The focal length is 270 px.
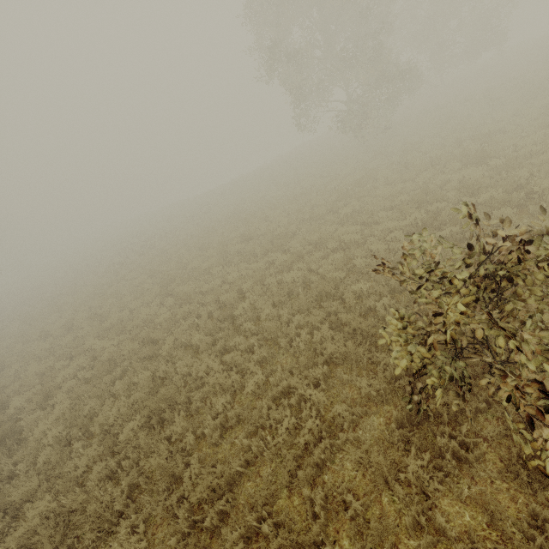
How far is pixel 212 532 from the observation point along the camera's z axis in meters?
4.34

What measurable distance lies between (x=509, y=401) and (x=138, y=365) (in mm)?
8650

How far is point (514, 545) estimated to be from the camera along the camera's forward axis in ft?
9.93

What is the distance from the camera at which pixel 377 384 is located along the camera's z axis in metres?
4.86

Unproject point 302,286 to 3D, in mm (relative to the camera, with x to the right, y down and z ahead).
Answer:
(900, 374, 8859)

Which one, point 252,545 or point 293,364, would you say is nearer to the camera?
point 252,545

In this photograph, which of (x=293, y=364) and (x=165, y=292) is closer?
(x=293, y=364)

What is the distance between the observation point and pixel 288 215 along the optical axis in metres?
16.0

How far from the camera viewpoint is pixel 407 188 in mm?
11711

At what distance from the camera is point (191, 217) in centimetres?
2655

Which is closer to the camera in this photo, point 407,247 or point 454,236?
point 407,247

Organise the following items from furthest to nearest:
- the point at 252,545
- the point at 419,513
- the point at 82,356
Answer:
the point at 82,356 > the point at 252,545 > the point at 419,513

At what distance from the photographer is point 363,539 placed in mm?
3564

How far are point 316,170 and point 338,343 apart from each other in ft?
58.9

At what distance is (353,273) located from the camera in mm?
8602

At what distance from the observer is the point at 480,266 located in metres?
3.03

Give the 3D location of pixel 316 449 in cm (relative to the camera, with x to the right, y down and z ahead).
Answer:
(66, 272, 428)

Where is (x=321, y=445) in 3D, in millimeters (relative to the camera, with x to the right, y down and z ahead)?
(744, 2725, 4371)

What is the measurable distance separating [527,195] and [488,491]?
27.0ft

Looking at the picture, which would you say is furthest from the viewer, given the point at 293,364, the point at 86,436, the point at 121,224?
the point at 121,224
